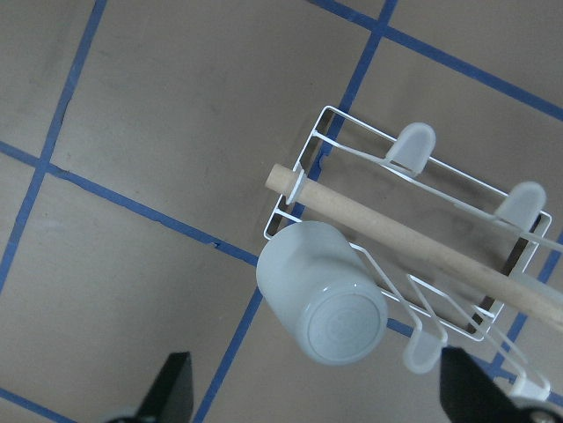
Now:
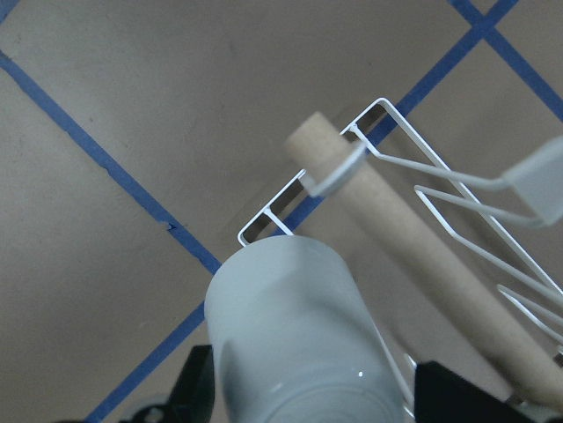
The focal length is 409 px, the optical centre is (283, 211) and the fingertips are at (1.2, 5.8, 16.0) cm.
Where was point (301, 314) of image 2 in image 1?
[310, 265]
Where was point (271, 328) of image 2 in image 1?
[298, 280]
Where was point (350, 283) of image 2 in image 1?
[340, 241]
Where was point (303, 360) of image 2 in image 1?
[319, 290]
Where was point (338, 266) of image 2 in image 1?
[328, 232]
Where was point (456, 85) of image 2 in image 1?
[376, 76]
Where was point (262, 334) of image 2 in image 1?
[295, 285]
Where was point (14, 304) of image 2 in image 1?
[130, 334]
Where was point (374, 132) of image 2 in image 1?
[331, 130]
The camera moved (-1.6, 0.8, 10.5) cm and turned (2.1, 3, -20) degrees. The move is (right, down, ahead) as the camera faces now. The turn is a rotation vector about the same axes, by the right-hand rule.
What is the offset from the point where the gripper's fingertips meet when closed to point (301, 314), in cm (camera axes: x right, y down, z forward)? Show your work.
Match in image 1: (310, 265)
Lens distortion: small
Corrected for the turn = (310, 265) rotated by (-2.1, -3, 20) degrees = (266, 282)
Shift in x = 266 - 301 = -35 px
Pixels from centre = 266 - 283 = -17 px
Depth = (focal length * move right - pixels from centre * move ahead) / shift = (409 * (-1.6) - (-17) * 10.5) / (-35) = (-654.4 - (-178.5)) / (-35) = -475.9 / (-35) = 13.6 cm
Right of the camera = (x - centre x) * depth / focal length = (301 - 283) * 13.6 / 409 = 0.6 cm
Down from the camera = (y - centre y) * depth / focal length = (314 - 211) * 13.6 / 409 = 3.4 cm
From the fingertips = (right, down, depth) - fingertips = (0.6, 3.4, 13.6) - (1.2, 5.8, 16.0) = (-0.6, -2.4, -2.4) cm
Is that point where the fingertips would close? no
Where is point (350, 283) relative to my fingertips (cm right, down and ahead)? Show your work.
Match in image 1: (340, 241)
Lens distortion: small
Corrected for the turn = (340, 241) rotated by (-2.1, -3, 20) degrees = (303, 270)
Shift in x = 303 - 350 = -47 px
Pixels from centre = 303 - 283 = 20 px
Depth = (focal length * move right - pixels from centre * move ahead) / shift = (409 * (-1.6) - 20 * 10.5) / (-47) = (-654.4 - 210) / (-47) = -864.4 / (-47) = 18.4 cm
Right of the camera = (x - centre x) * depth / focal length = (350 - 283) * 18.4 / 409 = 3.0 cm
Down from the camera = (y - centre y) * depth / focal length = (283 - 211) * 18.4 / 409 = 3.2 cm
From the fingertips = (right, down, depth) - fingertips = (3.0, 3.2, 18.4) - (1.2, 5.8, 16.0) = (1.8, -2.6, 2.4) cm
Is that point where the fingertips would close? no
